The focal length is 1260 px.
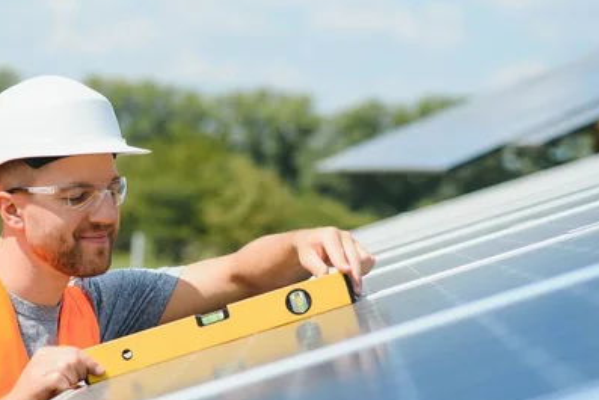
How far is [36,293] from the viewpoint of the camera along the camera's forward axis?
3.32m

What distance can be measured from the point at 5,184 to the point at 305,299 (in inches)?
34.4

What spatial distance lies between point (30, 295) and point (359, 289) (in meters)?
0.88

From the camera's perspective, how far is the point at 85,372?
2620 millimetres

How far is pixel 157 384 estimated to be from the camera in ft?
7.88

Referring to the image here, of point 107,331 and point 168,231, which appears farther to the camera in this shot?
point 168,231

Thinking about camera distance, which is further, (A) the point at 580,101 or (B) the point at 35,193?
(A) the point at 580,101

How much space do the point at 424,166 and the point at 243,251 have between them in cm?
744

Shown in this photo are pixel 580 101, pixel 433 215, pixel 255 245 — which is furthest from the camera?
pixel 580 101

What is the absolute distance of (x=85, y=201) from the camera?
313 cm

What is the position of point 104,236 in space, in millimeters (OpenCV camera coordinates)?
(-486, 90, 3139)

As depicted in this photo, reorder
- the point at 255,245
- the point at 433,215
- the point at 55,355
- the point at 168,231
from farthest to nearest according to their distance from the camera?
the point at 168,231
the point at 433,215
the point at 255,245
the point at 55,355

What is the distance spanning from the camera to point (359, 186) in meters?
72.2

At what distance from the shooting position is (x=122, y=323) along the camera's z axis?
12.6ft

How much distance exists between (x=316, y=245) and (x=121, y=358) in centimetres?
77

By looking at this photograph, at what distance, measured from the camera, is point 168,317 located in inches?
153

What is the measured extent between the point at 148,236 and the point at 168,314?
62.9 meters

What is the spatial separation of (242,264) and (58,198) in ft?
2.51

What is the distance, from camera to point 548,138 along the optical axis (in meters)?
11.5

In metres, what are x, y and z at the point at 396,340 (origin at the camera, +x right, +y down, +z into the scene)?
(0.16, 0.24, 2.13)

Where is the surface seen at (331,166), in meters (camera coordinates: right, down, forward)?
(0.35, -0.36, 13.86)

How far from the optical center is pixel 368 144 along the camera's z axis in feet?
53.9

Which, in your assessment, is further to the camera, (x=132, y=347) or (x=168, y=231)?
(x=168, y=231)
